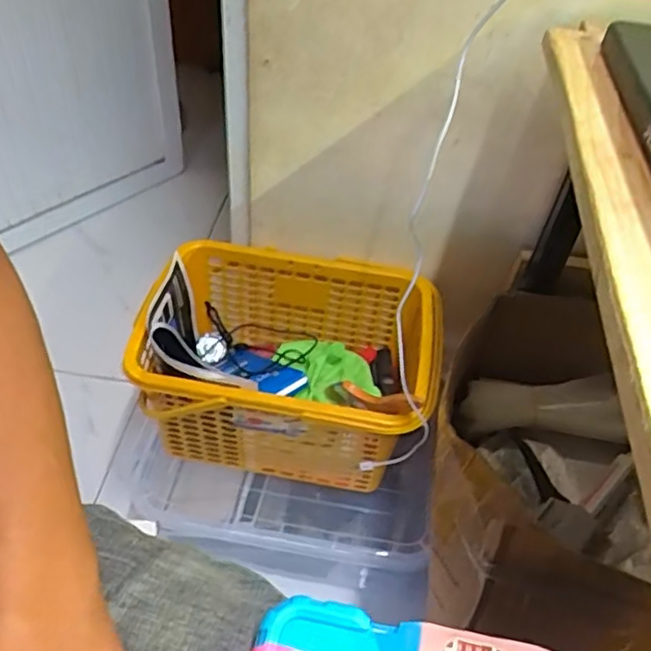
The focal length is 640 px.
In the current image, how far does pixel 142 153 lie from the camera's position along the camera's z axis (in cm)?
148.0

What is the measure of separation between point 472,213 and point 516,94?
0.178 meters

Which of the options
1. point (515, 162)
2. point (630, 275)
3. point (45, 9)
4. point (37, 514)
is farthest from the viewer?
point (45, 9)

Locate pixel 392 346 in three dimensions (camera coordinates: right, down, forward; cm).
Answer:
(9.4, 3.0, 90.5)

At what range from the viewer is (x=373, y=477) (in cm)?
79.9

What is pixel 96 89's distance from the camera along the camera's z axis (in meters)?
1.246

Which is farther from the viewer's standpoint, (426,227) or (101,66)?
(101,66)

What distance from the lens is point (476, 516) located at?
60.4 cm

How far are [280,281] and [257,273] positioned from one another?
0.110ft

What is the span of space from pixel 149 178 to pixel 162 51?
0.293 m

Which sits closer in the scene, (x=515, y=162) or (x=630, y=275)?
(x=630, y=275)

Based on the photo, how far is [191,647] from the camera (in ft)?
0.969

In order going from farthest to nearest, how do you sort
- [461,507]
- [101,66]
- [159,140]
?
[159,140], [101,66], [461,507]

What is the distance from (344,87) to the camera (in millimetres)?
687

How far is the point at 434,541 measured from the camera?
640 millimetres

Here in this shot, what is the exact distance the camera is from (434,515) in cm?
64.5

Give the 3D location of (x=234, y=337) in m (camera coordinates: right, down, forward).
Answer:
(-0.135, 0.019, 0.952)

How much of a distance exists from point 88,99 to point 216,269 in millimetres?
587

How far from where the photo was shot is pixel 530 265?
0.767 m

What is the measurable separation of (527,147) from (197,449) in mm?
536

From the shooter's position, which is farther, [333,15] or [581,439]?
[581,439]

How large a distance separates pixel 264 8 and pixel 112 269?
3.070 ft

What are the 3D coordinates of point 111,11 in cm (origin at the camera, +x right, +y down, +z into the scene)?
(-39.6, -58.0, 118.5)
